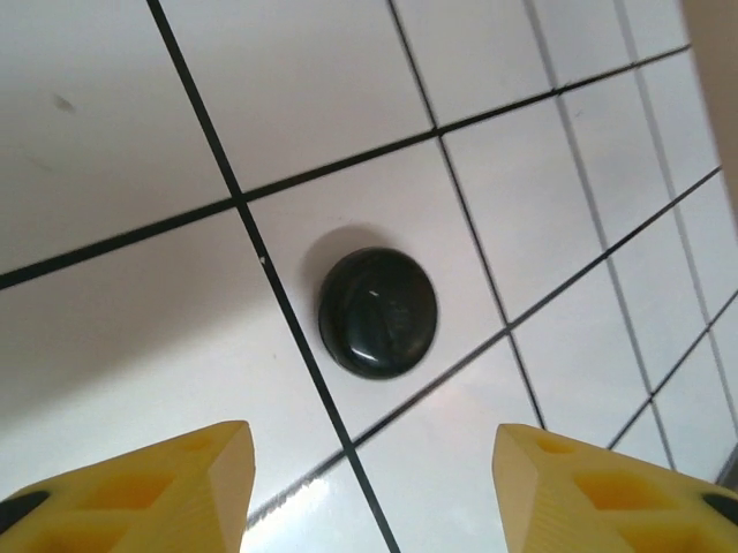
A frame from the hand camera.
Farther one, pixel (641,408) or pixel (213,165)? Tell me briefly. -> pixel (641,408)
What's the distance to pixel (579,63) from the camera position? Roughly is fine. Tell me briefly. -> 0.27 m or so.
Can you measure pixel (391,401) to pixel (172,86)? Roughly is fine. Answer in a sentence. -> It comes to 0.14 m.
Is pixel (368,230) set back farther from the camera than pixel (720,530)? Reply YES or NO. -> YES
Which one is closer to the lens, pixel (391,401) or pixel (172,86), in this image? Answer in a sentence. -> Pixel (172,86) is nearer the lens.
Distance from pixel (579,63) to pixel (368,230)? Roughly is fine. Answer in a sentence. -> I get 0.19 m.
